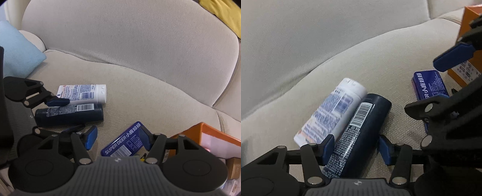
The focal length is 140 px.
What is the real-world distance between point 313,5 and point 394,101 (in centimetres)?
24.9

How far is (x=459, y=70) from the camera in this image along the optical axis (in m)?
0.160

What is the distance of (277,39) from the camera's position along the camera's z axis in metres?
0.240

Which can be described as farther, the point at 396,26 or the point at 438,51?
the point at 396,26

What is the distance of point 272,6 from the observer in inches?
7.98

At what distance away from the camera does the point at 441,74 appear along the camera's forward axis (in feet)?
0.633

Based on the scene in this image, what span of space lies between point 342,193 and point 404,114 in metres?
0.143

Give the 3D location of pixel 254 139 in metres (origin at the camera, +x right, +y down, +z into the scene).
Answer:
(-0.201, 0.075, 0.205)

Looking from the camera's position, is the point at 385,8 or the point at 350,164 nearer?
the point at 350,164

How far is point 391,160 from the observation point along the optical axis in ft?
0.325

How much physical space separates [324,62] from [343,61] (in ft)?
0.149

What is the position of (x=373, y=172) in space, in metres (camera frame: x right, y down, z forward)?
(0.013, 0.079, 0.139)

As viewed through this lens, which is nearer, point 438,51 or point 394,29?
point 438,51

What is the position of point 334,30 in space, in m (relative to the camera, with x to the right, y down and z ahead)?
(-0.058, -0.148, 0.286)

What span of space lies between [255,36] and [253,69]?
0.231 ft

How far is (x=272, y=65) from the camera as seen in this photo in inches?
10.07

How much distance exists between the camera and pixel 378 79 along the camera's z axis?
0.223 m

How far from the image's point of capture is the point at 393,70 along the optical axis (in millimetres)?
228

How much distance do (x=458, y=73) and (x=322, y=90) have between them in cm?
21.3

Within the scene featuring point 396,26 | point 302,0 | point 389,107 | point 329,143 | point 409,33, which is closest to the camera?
point 329,143

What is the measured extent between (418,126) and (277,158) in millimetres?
152

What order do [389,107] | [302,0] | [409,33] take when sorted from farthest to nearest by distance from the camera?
[409,33]
[302,0]
[389,107]

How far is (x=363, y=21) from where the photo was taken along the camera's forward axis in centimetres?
30.5
